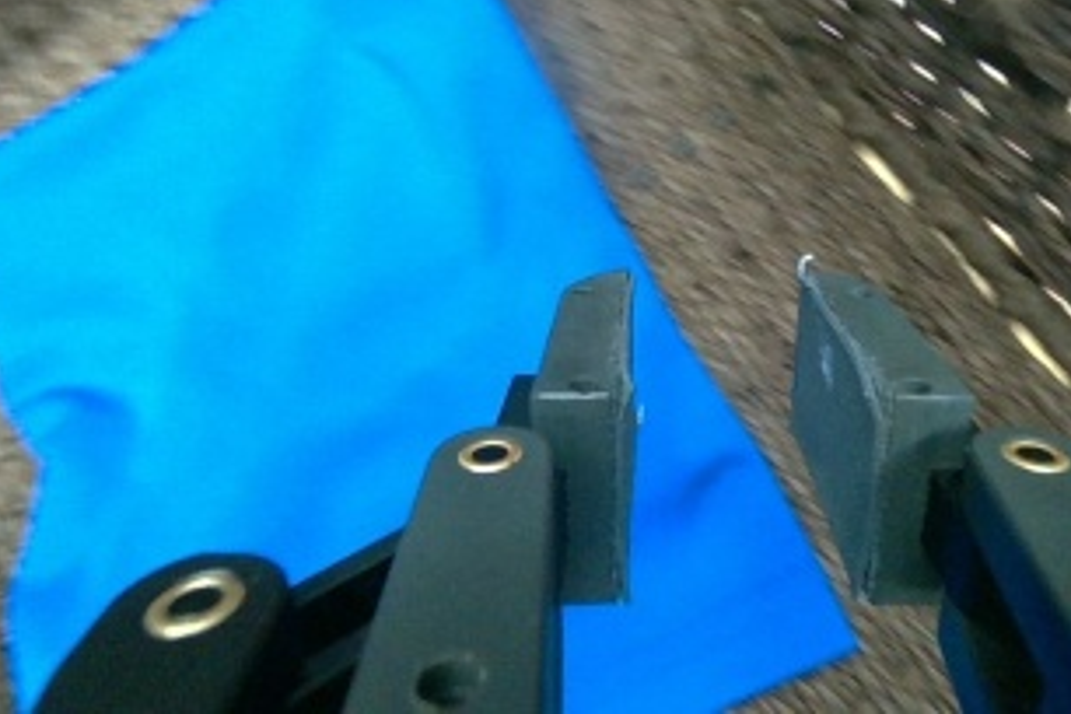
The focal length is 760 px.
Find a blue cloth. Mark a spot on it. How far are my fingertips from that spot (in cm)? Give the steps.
Where the fingertips would meet: at (706, 345), depth ≈ 11.4 cm
Blue cloth: at (260, 250), depth ≈ 19.2 cm
Ahead = object depth − fingertip depth = 19.2 − 11.4 = 7.8 cm
Right of the fingertips ≈ -10.6 cm
Down from the fingertips ≈ -1.9 cm
Straight-line distance = √(ahead² + right² + down²) = √(7.8² + (-10.6)² + (-1.9)²) = 13.3 cm
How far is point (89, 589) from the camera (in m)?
0.18
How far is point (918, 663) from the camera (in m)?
0.16
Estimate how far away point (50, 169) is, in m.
0.20
